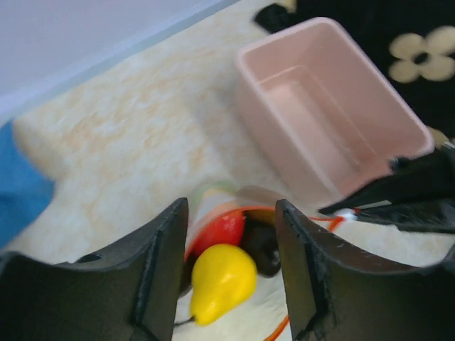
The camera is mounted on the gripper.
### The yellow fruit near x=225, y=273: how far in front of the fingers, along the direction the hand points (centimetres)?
approx. 2.1 centimetres

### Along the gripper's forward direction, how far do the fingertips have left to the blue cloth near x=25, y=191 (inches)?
approx. 5.6 inches

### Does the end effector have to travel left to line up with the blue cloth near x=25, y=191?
yes

